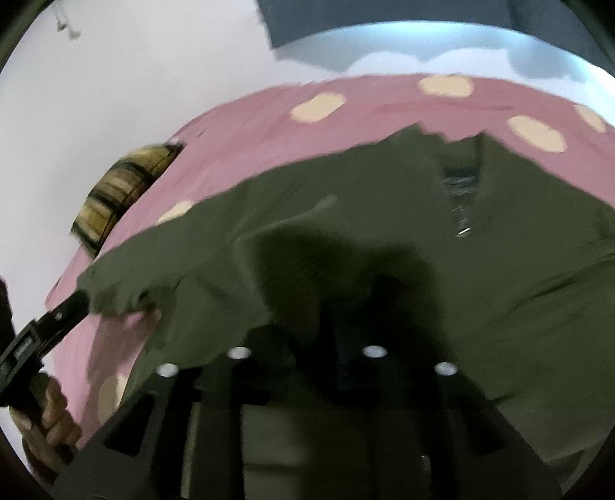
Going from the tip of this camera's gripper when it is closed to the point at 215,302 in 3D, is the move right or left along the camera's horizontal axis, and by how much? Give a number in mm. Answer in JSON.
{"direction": "left", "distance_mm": 83}

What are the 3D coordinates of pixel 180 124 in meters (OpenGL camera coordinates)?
(-0.566, 0.595, -0.852)

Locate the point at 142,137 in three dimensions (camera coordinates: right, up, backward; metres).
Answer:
(-0.673, 0.487, -0.716)

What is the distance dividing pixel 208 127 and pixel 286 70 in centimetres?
32.2

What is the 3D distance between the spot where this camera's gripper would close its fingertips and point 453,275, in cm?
10.7

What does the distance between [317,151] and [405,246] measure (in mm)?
195

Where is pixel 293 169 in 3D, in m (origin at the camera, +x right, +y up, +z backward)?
(-0.015, 0.105, -0.279)

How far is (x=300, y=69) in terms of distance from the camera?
0.58 metres

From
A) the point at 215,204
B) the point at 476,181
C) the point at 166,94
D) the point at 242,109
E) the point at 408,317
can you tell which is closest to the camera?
the point at 408,317

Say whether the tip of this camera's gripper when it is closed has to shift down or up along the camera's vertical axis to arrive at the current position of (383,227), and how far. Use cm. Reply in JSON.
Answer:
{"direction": "up", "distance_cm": 6.0}

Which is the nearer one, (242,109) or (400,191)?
(400,191)

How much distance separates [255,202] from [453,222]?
209 millimetres

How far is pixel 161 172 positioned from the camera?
1.655 feet

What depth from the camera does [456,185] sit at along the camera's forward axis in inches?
7.45

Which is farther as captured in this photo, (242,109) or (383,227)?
(242,109)

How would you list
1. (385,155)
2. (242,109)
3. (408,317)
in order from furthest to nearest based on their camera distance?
(242,109)
(385,155)
(408,317)

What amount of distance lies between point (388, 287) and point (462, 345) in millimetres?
68

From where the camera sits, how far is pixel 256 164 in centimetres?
34.0

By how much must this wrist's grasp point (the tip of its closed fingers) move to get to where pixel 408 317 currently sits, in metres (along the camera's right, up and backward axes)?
(0.067, -0.005, -0.015)

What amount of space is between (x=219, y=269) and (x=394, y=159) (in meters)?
0.21

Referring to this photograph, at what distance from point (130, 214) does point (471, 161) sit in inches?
25.07

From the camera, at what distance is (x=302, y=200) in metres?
0.24

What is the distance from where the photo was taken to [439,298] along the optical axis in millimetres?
141

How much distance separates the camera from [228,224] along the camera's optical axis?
0.855ft

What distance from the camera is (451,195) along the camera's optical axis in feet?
0.60

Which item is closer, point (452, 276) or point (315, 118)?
point (452, 276)

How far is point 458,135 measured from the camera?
0.23 m
